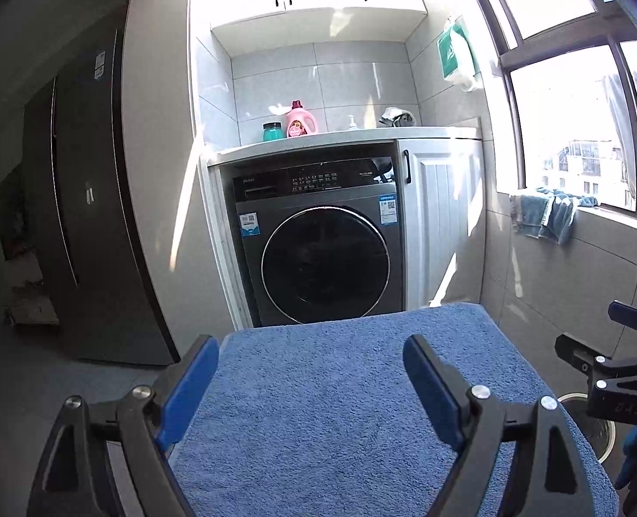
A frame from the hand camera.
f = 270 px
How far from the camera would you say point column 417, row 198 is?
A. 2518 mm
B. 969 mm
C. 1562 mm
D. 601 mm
B
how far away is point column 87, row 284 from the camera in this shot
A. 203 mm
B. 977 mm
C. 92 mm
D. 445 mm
B
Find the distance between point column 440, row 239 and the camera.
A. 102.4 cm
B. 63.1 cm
A
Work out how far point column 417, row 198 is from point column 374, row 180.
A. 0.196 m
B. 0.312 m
A
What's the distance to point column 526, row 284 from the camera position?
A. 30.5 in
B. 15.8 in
A
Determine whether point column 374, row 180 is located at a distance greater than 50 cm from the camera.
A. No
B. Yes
B
